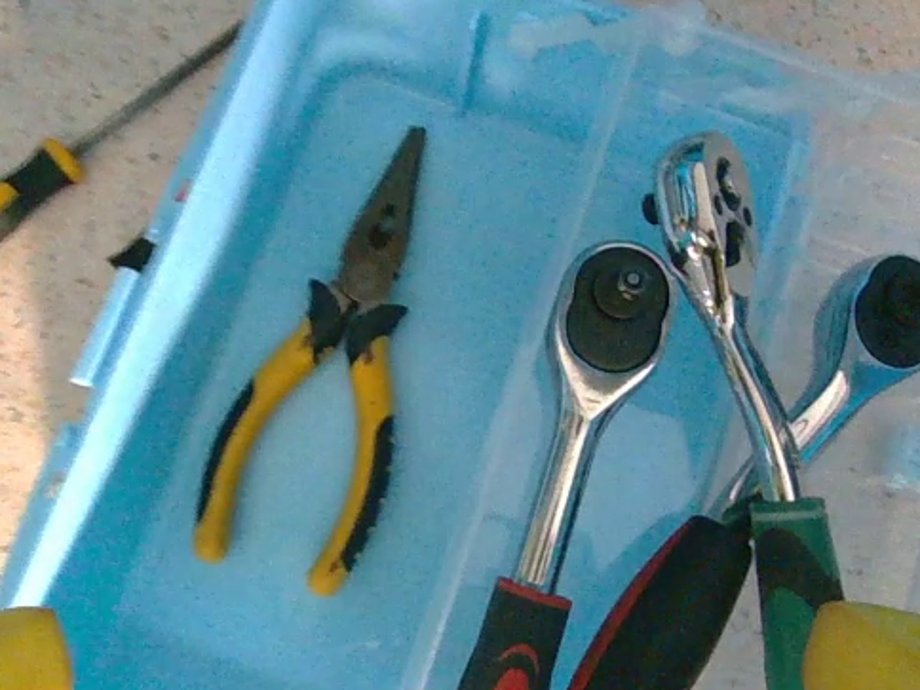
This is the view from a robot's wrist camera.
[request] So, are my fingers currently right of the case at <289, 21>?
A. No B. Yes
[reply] B
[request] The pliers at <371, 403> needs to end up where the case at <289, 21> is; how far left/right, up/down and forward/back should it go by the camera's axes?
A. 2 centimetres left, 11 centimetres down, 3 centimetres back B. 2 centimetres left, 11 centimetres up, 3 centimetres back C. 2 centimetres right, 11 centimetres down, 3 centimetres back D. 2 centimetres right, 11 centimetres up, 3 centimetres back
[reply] B
